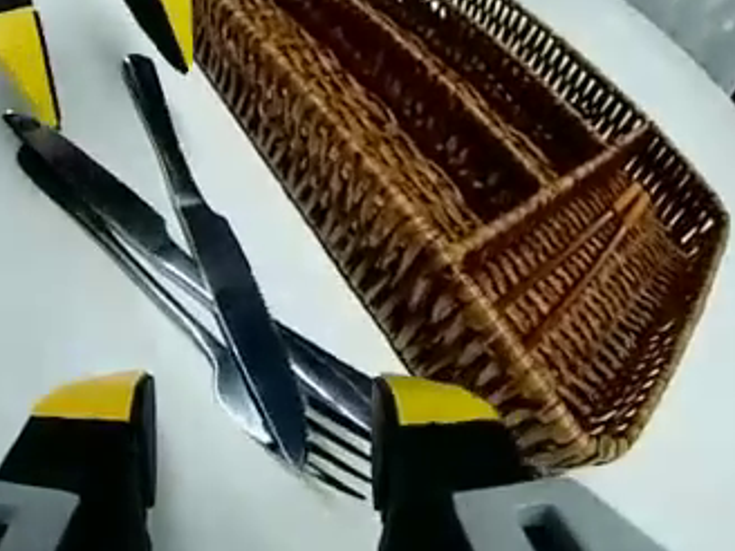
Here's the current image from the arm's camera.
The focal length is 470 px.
**Question:** How much distance separates the camera from the point at (610, 249)?
A. 459 mm
B. 801 mm
C. 263 mm
D. 151 mm
**Answer:** C.

**Question:** Say whether the point at (570, 218) is located less than 100 mm from the camera that shot this.
A. Yes
B. No
**Answer:** B.

**Question:** i need the depth for the point at (487, 79)
A. 507 mm
B. 293 mm
**Answer:** B.

**Question:** Does the point at (323, 393) sit beyond the 400 mm mark from the camera?
A. No
B. Yes
**Answer:** A.

**Question:** What is the distance between the camera and the point at (63, 182)?
A. 336 mm
B. 168 mm
**Answer:** B.

